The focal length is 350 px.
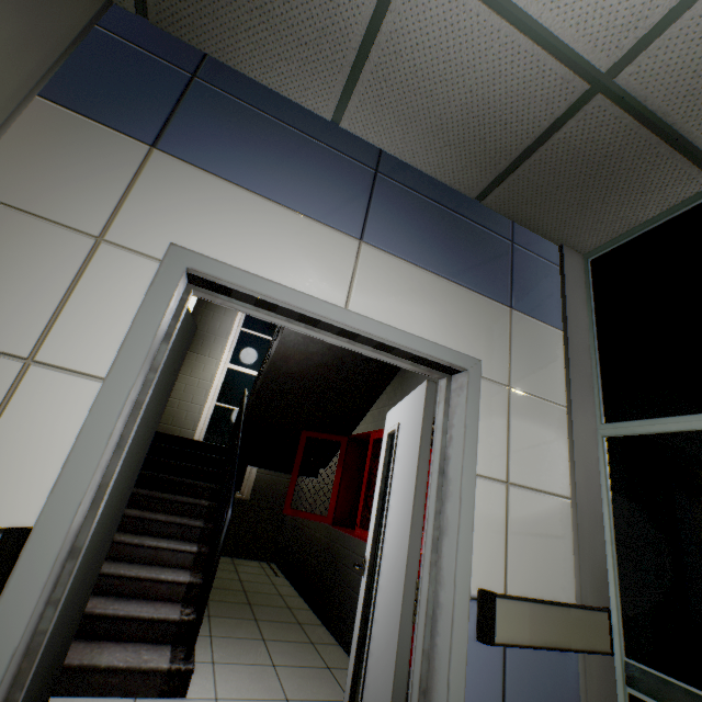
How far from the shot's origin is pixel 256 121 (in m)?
1.77

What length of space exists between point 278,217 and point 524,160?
143 centimetres

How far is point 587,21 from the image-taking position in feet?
4.58

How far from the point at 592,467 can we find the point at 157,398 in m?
2.30

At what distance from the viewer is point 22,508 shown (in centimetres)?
103

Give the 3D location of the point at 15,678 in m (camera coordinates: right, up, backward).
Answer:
(-0.95, -0.93, -0.99)

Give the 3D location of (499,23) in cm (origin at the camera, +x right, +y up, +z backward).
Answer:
(61, 135, -145)

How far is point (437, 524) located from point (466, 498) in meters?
0.19

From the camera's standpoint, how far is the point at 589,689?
154 cm

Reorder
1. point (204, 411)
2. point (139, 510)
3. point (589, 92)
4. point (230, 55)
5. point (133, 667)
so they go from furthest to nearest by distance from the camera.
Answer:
point (204, 411) → point (139, 510) → point (133, 667) → point (230, 55) → point (589, 92)

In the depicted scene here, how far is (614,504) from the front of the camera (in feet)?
6.12

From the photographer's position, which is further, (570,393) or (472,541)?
(570,393)

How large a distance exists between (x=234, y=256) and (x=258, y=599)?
15.5 feet

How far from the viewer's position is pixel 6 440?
106 centimetres

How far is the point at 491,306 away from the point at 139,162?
1.88m

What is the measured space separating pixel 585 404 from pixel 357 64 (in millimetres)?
2206

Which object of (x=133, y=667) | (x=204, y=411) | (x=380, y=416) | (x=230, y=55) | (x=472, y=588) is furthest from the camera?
(x=204, y=411)

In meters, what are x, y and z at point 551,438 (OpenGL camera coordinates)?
(1.10, -0.48, -1.93)

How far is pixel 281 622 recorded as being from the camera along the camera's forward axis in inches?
153

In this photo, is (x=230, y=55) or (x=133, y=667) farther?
(x=133, y=667)

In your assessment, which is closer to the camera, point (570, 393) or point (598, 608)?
point (598, 608)

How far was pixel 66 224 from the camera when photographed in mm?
1291

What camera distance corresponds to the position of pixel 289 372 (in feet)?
14.1
